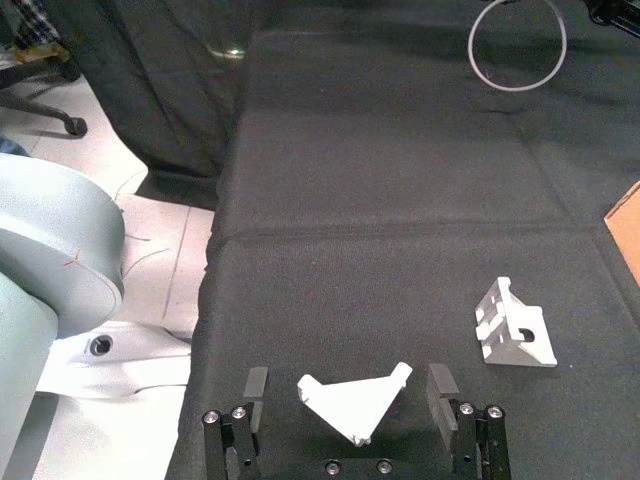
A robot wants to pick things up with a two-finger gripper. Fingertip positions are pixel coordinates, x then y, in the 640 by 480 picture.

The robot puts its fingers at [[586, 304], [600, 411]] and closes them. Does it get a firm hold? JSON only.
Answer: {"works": false, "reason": "misses"}

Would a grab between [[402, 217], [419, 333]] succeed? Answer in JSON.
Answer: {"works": false, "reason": "misses"}

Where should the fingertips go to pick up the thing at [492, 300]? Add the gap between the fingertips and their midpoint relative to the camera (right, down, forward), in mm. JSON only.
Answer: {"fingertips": [[479, 284], [510, 383]], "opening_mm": 59, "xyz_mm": [99, 51, 222]}

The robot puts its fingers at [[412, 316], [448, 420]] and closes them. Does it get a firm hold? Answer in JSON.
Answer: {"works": false, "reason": "misses"}

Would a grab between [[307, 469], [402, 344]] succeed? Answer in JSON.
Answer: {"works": true}

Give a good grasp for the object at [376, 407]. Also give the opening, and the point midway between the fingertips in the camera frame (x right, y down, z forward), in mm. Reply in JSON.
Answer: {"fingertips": [[347, 373], [364, 473]], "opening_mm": 47, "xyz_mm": [18, 90, 196]}

